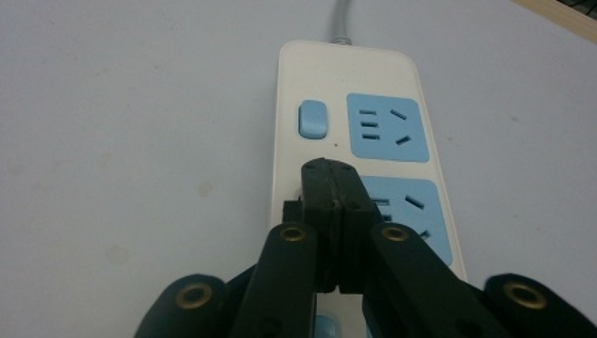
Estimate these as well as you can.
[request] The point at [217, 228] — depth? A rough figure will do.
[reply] 13 cm
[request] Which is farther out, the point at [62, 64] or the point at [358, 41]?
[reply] the point at [358, 41]
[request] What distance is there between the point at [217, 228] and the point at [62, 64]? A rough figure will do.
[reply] 13 cm
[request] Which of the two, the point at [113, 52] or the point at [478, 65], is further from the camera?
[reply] the point at [478, 65]
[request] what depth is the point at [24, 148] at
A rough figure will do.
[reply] 14 cm
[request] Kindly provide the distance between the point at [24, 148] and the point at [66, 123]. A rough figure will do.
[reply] 2 cm
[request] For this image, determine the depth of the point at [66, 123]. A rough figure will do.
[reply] 15 cm
